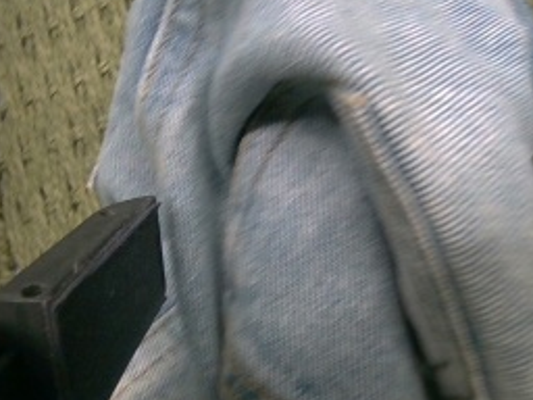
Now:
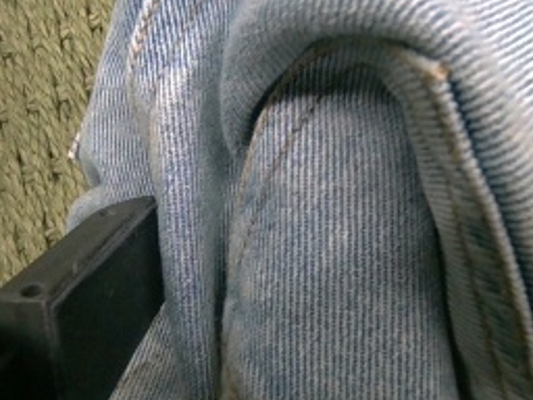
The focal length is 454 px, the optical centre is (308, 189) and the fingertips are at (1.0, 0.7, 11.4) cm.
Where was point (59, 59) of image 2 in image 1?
[74, 103]
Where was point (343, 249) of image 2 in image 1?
[311, 240]
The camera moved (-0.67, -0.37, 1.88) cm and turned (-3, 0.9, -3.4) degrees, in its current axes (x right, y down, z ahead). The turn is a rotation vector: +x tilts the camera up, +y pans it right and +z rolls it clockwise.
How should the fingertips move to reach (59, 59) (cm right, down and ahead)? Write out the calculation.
Same point in image 1: (74, 103)
Lens distortion: small
With the camera's turn undone = (74, 103) rotated by (3, -0.9, 3.4) degrees = (68, 63)
Parallax in x = 68 - 59 = 9 px, too small to triangulate
Depth ≈ 16.4 cm
Right of the camera = (x - centre x) · depth / focal length = (59 - 308) · 16.4 / 454 = -9.0 cm
Down from the camera = (y - centre y) · depth / focal length = (59 - 189) · 16.4 / 454 = -4.7 cm
From the fingertips = (right, down, depth) - fingertips = (-9.0, -4.7, 16.4) - (1.0, 0.7, 11.4) = (-10.0, -5.4, 5.0) cm
Would the fingertips close on that exact spot? no
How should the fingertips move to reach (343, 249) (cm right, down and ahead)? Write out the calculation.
Same point in image 1: (311, 240)
Lens distortion: small
With the camera's turn undone = (311, 240) rotated by (3, -0.9, 3.4) degrees = (302, 216)
Parallax in x = 302 - 343 = -41 px
Pixels from centre = 302 - 308 = -6 px
Depth = (focal length · move right - pixels from centre · move ahead) / parallax = (454 · (-0.67) - (-6) · 1.88) / (-41) = (-304.18 - (-11.28)) / (-41) = -292.9 / (-41) = 7.1 cm
Right of the camera = (x - centre x) · depth / focal length = (343 - 308) · 7.1 / 454 = 0.5 cm
Down from the camera = (y - centre y) · depth / focal length = (249 - 189) · 7.1 / 454 = 0.9 cm
From the fingertips = (right, down, depth) - fingertips = (0.5, 0.9, 7.1) - (1.0, 0.7, 11.4) = (-0.5, 0.2, -4.3) cm
Would the fingertips close on that exact spot? maybe
